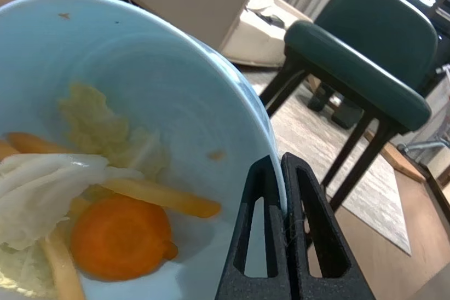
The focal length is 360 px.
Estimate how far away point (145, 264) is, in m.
0.154
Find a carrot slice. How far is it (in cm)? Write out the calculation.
Pixel: (121, 231)
Edge pixels: (71, 242), (170, 232)
Apparent size = √((170 − 71)² + (242 − 232)²) = 100 px
Real size ≈ 4.0 cm
Distance = focal length × real size / apparent size = 360 × 4.0 / 100 = 14.4 cm
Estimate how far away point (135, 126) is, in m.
0.155
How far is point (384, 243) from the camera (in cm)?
162.5
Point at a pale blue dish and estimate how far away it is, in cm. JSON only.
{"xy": [61, 38], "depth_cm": 11.7}
